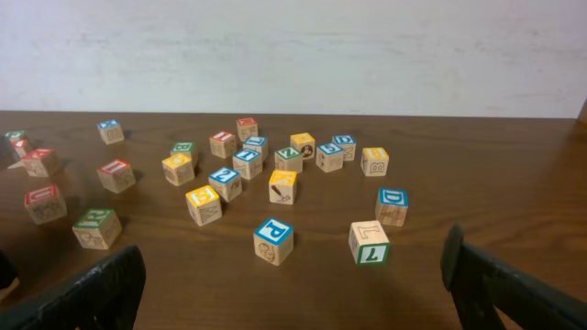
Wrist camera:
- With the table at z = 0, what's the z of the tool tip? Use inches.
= 6.4
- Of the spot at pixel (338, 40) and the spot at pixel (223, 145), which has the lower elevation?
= spot at pixel (223, 145)
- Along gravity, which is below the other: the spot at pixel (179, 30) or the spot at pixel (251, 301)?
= spot at pixel (251, 301)
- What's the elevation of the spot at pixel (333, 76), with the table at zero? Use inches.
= 3.0
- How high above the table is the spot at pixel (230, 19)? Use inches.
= 7.0
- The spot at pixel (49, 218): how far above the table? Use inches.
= 0.0
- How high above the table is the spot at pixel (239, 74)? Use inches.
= 3.1
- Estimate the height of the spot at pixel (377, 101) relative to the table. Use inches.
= 1.1
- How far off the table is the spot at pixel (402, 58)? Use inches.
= 4.4
